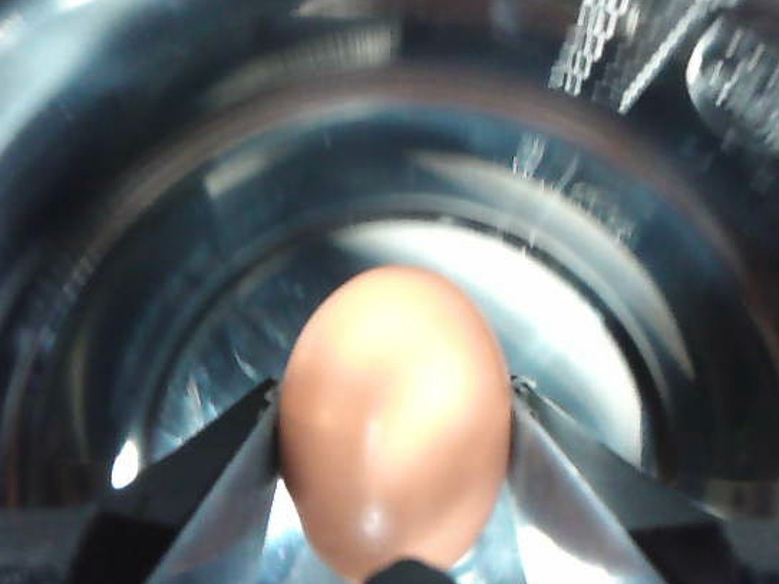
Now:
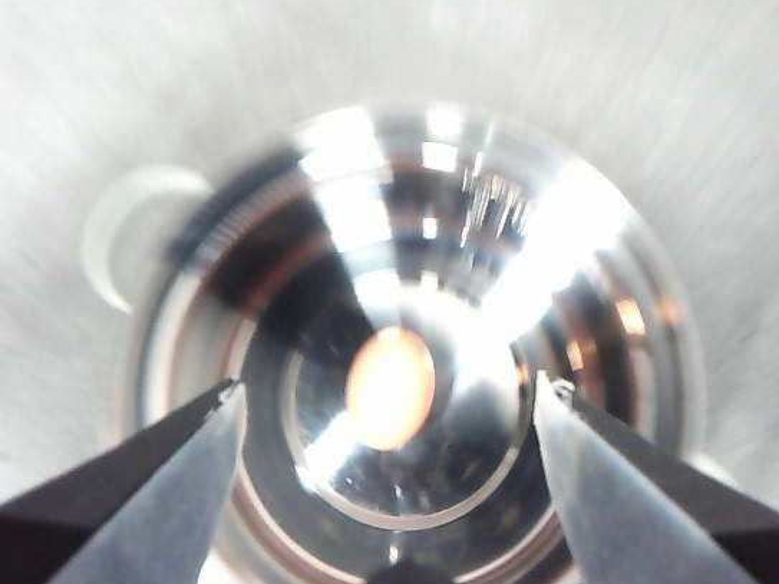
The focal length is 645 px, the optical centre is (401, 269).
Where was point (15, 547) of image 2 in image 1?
on the gripper
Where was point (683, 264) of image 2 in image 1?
out of view
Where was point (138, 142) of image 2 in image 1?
out of view
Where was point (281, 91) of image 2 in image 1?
out of view
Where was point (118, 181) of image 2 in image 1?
out of view
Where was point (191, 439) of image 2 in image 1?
on the gripper
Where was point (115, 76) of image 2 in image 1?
out of view
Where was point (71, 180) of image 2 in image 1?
out of view
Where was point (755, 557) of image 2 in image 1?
on the gripper
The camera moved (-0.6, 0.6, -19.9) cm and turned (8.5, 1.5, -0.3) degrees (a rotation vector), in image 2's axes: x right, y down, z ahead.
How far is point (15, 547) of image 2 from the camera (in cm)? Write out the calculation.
Match in image 1: it moves with the camera, so can't triangulate
Estimated depth ≈ 6.1 cm
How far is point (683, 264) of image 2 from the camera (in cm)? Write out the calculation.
Match in image 1: out of view, so can't triangulate
Estimated depth ≈ 40.3 cm
